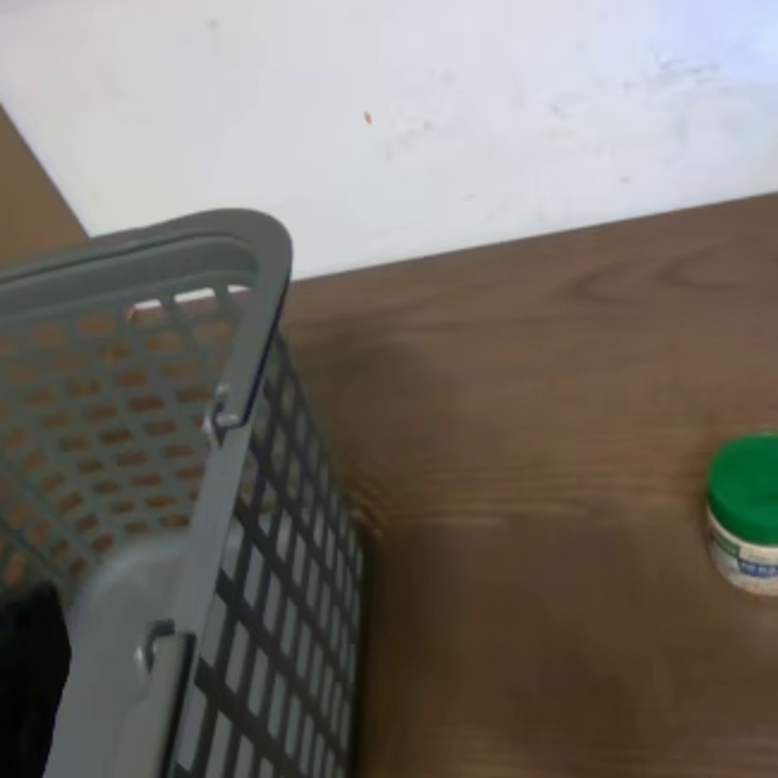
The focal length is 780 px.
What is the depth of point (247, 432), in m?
0.307
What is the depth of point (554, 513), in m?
0.565
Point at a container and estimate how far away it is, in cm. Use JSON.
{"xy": [767, 501], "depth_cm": 43.6}
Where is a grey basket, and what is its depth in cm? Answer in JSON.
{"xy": [53, 429], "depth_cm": 52.7}
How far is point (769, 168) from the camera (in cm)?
74.6
